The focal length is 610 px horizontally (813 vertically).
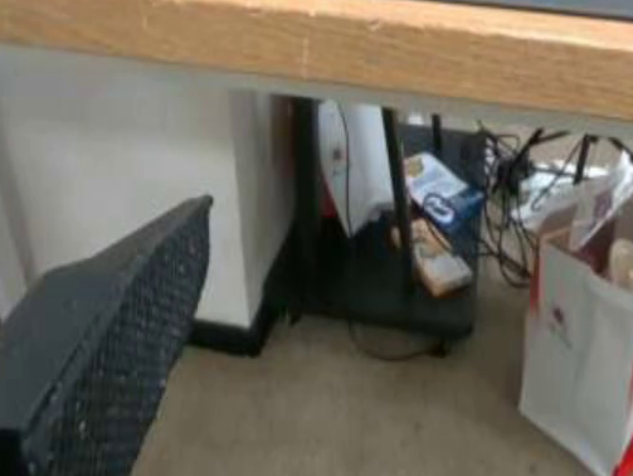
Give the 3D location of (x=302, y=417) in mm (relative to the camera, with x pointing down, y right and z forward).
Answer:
(255, -22, 1193)

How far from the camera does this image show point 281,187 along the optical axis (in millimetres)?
1321

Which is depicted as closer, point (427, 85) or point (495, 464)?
point (427, 85)

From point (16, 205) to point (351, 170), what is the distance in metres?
0.64

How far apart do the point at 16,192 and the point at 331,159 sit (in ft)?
1.95

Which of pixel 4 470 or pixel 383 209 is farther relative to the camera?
pixel 383 209

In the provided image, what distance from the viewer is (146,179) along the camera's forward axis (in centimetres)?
116.5

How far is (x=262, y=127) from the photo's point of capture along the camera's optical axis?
3.933 feet

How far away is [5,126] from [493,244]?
41.08 inches

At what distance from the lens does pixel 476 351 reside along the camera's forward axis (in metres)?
1.25

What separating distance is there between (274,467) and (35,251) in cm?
58.2

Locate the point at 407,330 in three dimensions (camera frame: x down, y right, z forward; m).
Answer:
(0.141, 0.186, 1.235)

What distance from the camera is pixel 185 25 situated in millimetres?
246

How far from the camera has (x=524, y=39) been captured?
0.21 m

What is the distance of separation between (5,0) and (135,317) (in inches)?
8.43

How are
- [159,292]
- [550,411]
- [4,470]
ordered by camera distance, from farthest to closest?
[550,411] > [159,292] > [4,470]

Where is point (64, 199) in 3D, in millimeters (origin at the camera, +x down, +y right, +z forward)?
(-56, -466, 1230)

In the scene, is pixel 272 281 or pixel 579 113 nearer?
pixel 579 113

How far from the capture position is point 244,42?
9.49 inches

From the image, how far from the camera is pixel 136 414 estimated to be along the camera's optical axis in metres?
0.10

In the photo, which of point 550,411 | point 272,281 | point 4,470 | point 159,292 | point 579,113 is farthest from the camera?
point 272,281

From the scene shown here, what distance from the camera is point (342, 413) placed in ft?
3.91

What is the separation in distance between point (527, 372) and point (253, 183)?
579 mm
